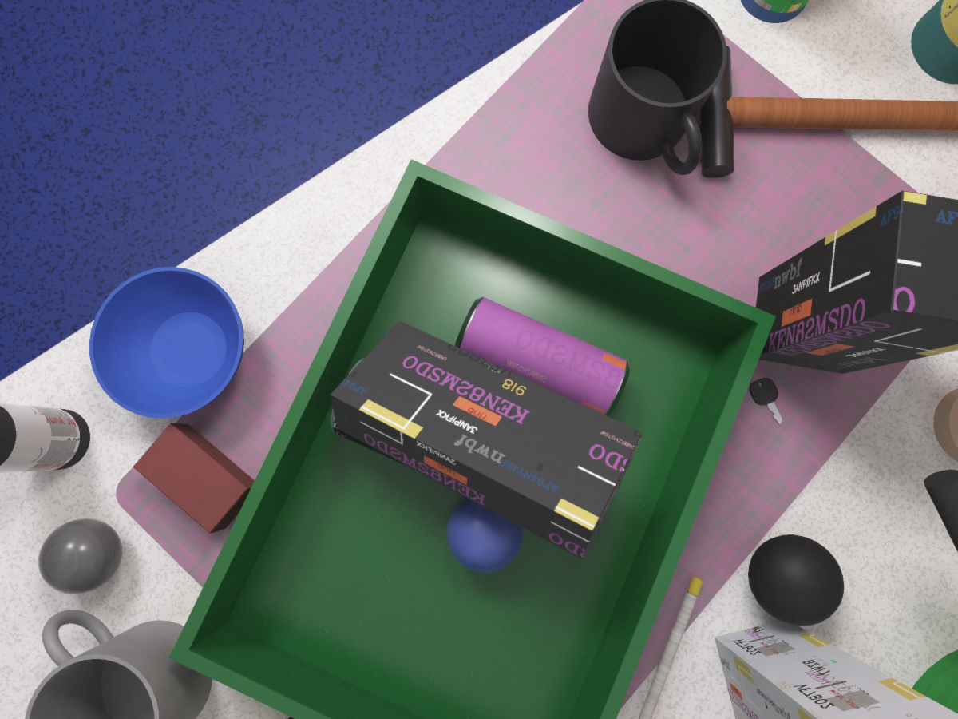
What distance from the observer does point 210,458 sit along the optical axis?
52.6 centimetres

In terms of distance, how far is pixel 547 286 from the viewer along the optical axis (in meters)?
0.577

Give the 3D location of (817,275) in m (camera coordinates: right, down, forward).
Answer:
(0.238, -0.059, 0.474)

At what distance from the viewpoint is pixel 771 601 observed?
0.498 m

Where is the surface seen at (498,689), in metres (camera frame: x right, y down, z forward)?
(0.016, 0.262, 0.534)

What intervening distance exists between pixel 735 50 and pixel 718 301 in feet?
0.871

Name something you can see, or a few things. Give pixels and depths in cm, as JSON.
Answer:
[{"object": "mug", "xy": [658, 70], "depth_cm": 60.2}, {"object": "box", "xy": [488, 434], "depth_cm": 45.0}]

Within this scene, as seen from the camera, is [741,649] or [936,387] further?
[936,387]

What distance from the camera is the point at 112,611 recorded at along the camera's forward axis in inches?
21.48

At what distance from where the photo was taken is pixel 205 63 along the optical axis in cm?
139.4

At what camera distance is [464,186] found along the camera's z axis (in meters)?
0.513

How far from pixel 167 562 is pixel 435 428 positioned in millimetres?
275

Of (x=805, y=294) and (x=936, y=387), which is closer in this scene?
(x=805, y=294)

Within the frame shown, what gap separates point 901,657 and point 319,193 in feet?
2.034

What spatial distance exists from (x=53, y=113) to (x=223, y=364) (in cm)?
116.5

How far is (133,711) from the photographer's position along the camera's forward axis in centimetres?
53.2

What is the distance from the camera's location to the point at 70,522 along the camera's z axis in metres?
0.517

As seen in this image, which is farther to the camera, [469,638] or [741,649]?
[469,638]
